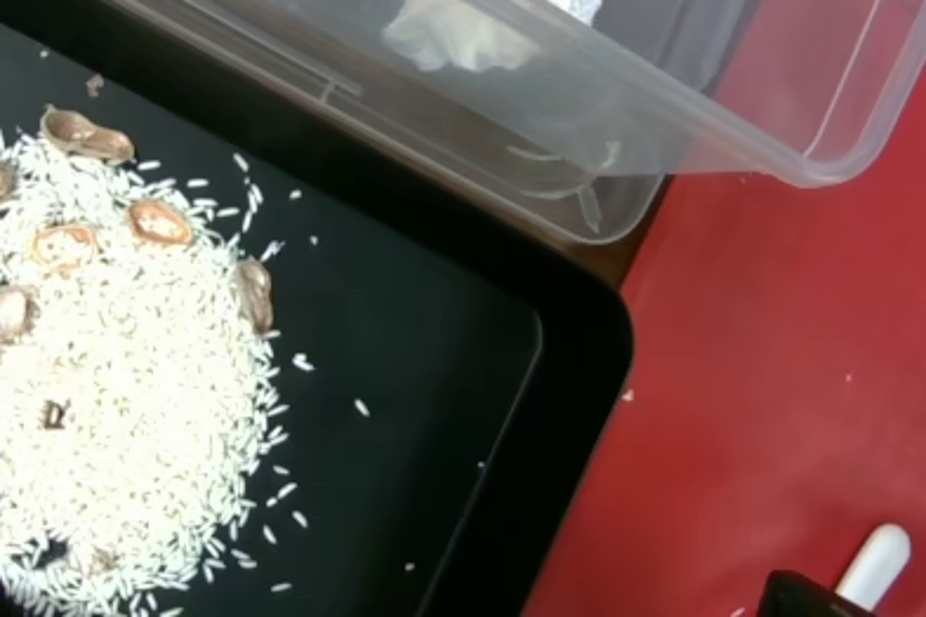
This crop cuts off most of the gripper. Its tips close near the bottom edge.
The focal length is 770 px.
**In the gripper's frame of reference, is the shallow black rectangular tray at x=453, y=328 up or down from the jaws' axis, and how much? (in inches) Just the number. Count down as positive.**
1.5

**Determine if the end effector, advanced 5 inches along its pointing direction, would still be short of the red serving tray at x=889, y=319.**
yep

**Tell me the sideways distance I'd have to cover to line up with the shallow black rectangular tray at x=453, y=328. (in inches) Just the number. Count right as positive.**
0.9

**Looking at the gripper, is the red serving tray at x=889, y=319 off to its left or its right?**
right

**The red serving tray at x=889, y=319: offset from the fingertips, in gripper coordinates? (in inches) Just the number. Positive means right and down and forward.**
[8.2, 2.3, 8.6]

